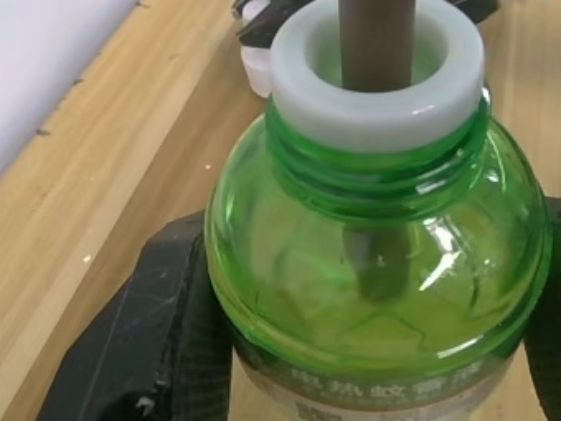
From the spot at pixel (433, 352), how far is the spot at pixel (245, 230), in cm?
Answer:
2.5 cm.
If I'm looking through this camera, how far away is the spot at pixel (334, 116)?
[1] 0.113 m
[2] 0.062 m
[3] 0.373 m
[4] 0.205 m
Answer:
2
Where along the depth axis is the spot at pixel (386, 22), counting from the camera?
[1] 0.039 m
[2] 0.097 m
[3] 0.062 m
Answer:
3
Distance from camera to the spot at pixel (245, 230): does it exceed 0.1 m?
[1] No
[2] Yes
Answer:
1
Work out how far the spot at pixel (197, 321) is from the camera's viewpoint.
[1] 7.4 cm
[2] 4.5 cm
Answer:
1
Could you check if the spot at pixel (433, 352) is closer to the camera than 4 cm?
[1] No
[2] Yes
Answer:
1
